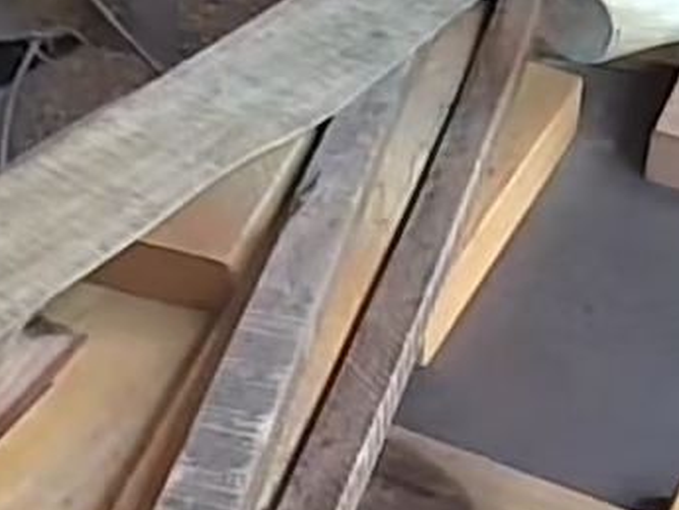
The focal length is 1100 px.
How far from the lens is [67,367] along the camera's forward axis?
17.19 inches

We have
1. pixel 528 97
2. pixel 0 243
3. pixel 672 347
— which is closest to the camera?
pixel 0 243

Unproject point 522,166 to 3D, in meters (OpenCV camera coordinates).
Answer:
(0.087, -0.042, 0.523)

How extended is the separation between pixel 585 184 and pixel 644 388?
0.402 feet

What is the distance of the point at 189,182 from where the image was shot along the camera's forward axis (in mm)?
432

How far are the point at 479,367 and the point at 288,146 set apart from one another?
0.13 meters

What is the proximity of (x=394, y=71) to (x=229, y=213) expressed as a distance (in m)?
0.11

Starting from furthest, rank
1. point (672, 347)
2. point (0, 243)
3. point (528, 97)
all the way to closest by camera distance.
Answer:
1. point (528, 97)
2. point (672, 347)
3. point (0, 243)

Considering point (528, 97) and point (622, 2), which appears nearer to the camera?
point (622, 2)

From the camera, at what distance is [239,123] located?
18.34 inches

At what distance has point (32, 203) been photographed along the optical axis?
1.407 feet

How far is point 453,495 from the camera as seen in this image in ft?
1.31

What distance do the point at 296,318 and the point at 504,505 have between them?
0.10 m

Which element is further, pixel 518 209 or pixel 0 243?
pixel 518 209

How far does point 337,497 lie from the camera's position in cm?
36.4

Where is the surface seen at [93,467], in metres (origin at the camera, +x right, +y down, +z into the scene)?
(-0.090, 0.078, 0.407)

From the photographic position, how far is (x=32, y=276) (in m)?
0.40

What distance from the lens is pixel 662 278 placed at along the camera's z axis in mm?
511

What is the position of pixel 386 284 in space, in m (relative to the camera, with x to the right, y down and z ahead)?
(0.019, 0.012, 0.430)

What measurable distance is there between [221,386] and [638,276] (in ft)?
0.76

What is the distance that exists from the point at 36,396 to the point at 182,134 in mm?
120

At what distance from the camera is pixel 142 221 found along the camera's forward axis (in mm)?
416
